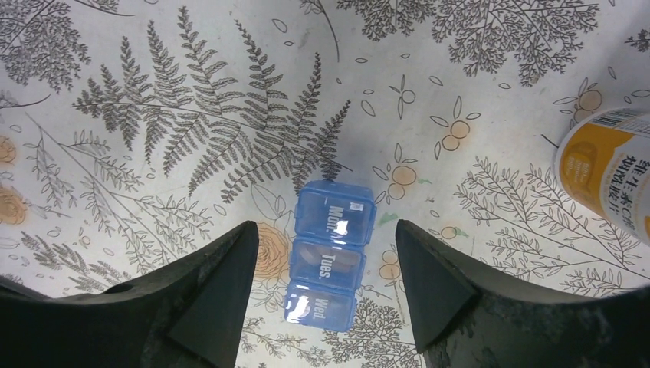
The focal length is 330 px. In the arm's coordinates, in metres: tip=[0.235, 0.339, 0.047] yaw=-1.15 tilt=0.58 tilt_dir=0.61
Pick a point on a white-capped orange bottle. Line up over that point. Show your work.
White-capped orange bottle: pixel (603, 152)
Where the gripper would land: (331, 213)
Offset right in the picture ≈ 0.114 m
Offset up in the picture ≈ 0.034 m
Picture right, in the arm's axes = (cos(yaw), sin(yaw)) = (cos(-1.15), sin(-1.15)) = (0.408, -0.913)
Picture up, in the arm's axes = (-sin(yaw), cos(yaw)) = (0.913, 0.408)
Move = offset right · picture right + offset up · picture up = 0.114 · (0.408, -0.913) + 0.034 · (0.913, 0.408) = (0.078, -0.090) m
New position = tip + move = (0.235, 0.339) + (0.078, -0.090) = (0.313, 0.249) m
Distance to move = √(0.078² + (-0.090)²) = 0.119 m
Lined up to begin with (within 0.02 m)? 0.119 ≥ 0.02, so no
